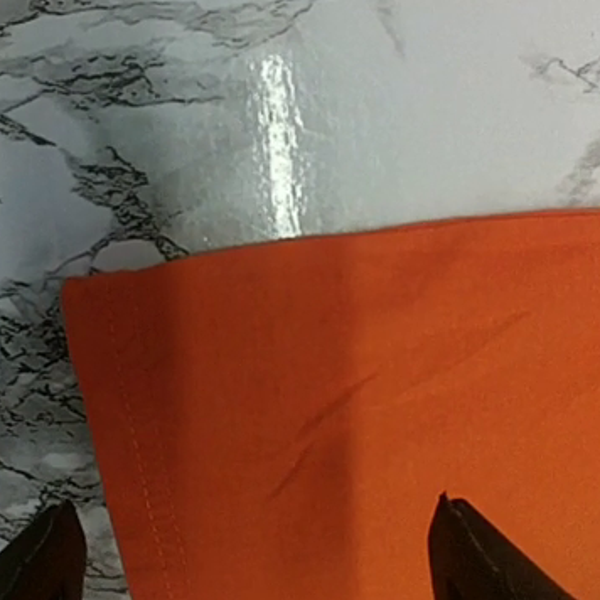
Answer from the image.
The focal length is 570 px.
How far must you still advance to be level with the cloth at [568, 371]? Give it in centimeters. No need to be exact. 6 centimeters
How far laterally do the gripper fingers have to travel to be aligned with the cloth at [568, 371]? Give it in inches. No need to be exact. right by 4 inches
